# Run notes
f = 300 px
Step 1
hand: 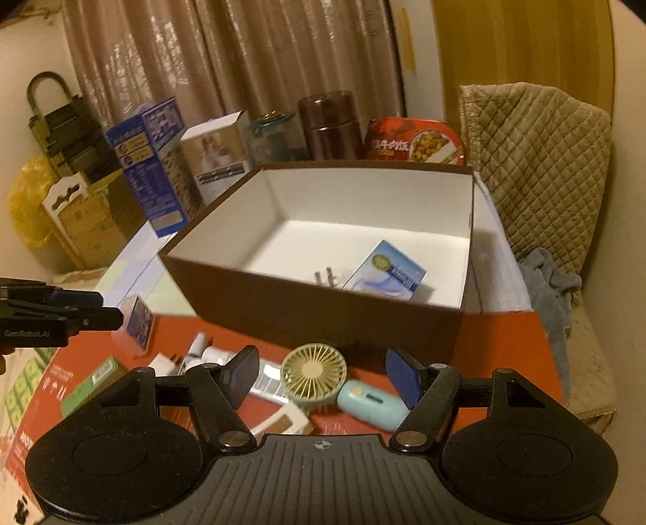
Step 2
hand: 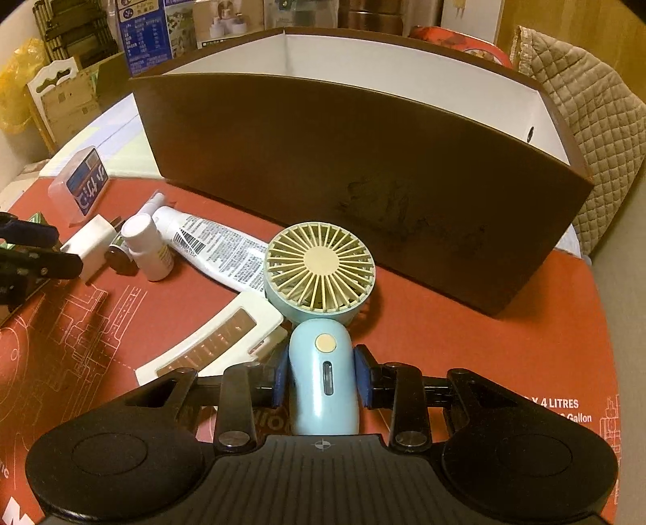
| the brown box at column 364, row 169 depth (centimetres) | 15 |
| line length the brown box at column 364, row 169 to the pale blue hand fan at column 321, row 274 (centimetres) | 6 |
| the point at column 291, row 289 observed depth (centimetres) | 14 |
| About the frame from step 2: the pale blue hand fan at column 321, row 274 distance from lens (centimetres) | 15 |
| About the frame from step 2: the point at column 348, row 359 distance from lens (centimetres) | 12 |
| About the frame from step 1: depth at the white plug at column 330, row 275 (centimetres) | 36 |
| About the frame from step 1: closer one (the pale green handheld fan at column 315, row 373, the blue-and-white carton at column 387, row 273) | pale green handheld fan |
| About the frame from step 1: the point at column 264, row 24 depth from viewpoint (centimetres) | 105 |
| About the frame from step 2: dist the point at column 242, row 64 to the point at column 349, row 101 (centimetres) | 27 |
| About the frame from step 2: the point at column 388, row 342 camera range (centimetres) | 18 |
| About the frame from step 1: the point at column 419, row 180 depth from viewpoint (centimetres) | 38 |
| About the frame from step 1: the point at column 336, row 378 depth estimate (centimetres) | 27 |
